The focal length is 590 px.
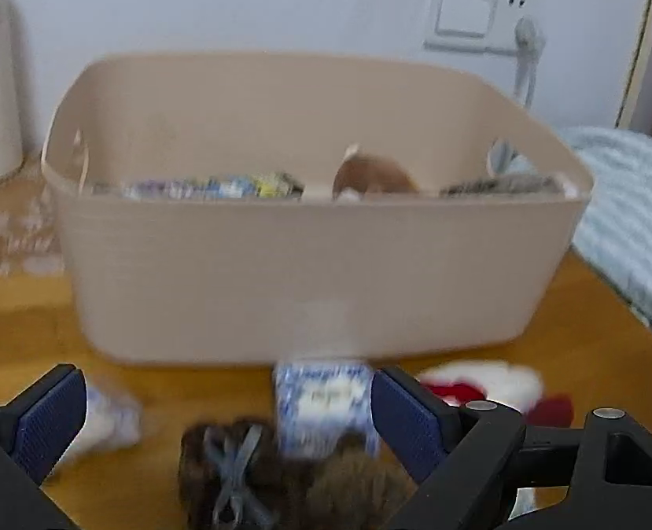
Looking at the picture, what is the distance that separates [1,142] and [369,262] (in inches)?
13.20

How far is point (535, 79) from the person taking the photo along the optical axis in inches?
25.67

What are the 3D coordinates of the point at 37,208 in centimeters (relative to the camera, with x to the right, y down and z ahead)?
(-22.2, -4.3, 41.7)

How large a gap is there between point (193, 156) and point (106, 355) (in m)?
0.19

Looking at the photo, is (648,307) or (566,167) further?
(648,307)

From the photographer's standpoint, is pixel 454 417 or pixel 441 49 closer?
pixel 454 417

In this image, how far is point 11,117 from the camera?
1.393 ft

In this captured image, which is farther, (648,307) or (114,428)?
(648,307)

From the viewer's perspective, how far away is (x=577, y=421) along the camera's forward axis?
0.32 m

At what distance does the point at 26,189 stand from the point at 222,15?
236 millimetres

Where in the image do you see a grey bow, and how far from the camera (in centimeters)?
(240, 476), 22.7 centimeters

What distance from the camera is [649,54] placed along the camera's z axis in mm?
741

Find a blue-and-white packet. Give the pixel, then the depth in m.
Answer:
(322, 405), 0.287 m

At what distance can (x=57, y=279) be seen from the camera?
1.169ft

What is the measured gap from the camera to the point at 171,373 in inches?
12.23

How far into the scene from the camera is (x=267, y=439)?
246 millimetres

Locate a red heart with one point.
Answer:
(476, 381)

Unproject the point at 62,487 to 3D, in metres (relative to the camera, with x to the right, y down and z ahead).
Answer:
(-0.119, 0.106, 0.241)

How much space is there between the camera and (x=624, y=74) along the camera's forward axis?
2.516ft

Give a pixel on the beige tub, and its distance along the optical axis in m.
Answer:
(311, 271), 0.270 m
